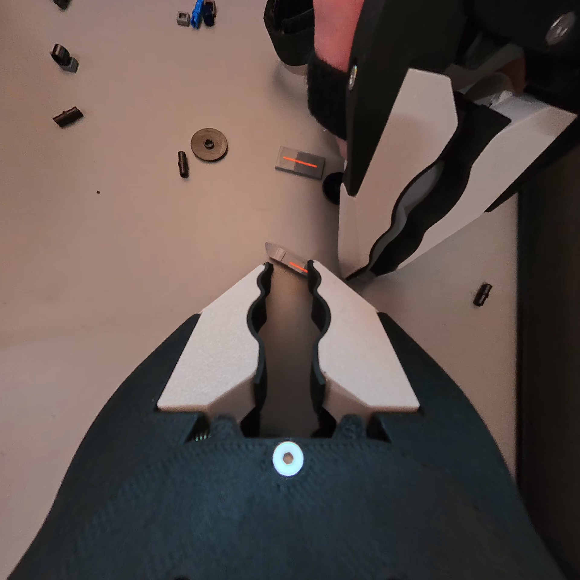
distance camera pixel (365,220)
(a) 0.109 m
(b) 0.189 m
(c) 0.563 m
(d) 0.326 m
a
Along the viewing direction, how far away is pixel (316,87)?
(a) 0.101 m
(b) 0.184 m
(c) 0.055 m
a
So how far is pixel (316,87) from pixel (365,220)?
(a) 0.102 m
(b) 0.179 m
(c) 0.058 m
c
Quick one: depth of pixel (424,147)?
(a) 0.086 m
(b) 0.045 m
a
